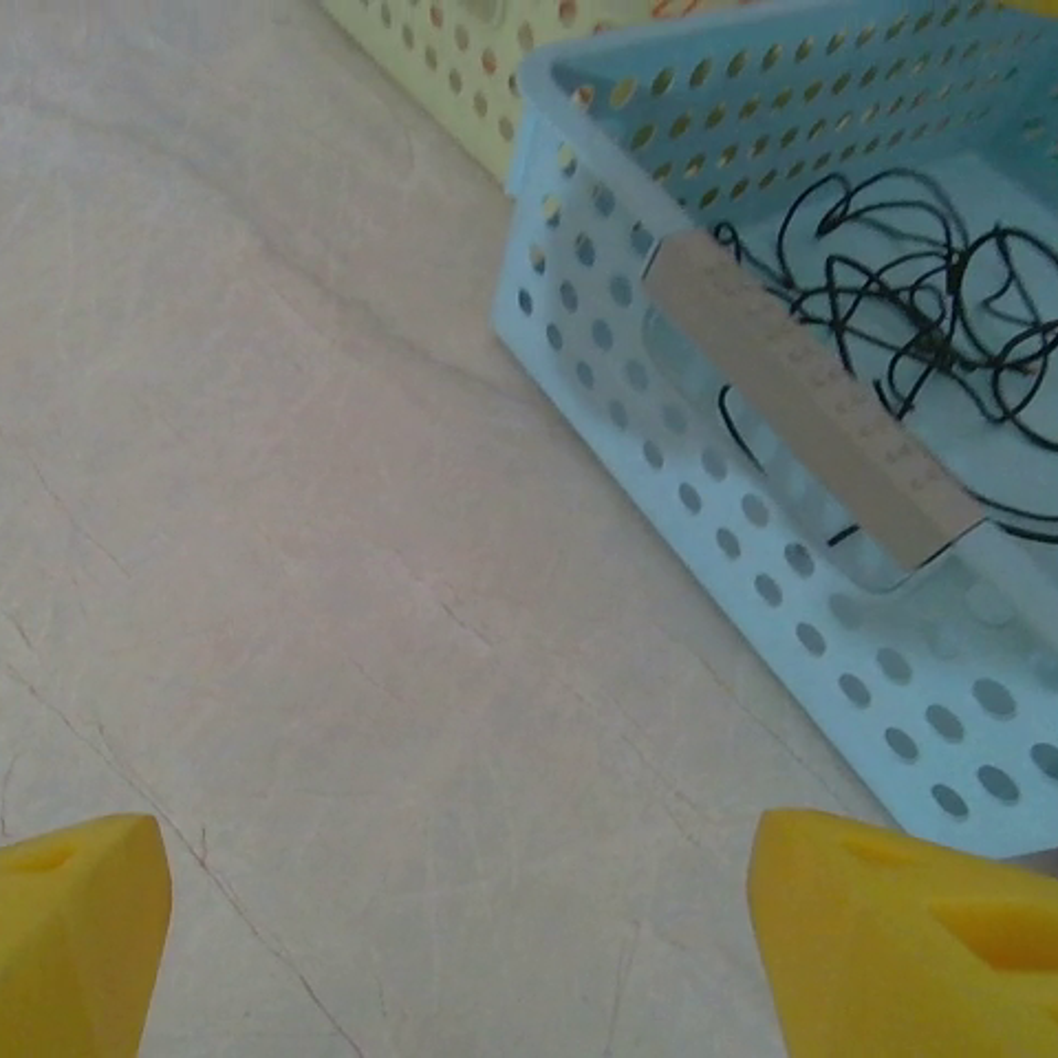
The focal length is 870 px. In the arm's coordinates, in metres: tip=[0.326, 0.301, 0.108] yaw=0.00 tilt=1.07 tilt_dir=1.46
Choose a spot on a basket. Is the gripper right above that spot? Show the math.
Basket: at (973, 662)
Spot straight below the gripper: (360, 977)
Offset right in the image ≈ 0.106 m
Offset up in the image ≈ 0.048 m
Image right, in the arm's axes = (cos(yaw), sin(yaw)) = (cos(0.00), sin(0.00)) = (1.000, 0.000)
Image up, in the arm's axes = (-sin(yaw), cos(yaw)) = (0.000, 1.000)
Move = offset right * image right + offset up * image up = 0.106 * (1.000, 0.000) + 0.048 * (0.000, 1.000) = (0.106, 0.048) m
New position = tip + move = (0.326, 0.301) + (0.106, 0.048) = (0.432, 0.349) m
Distance to move = sqrt(0.106^2 + 0.048^2) = 0.116 m
Lined up (within 0.02 m)? 0.116 >= 0.02, so no
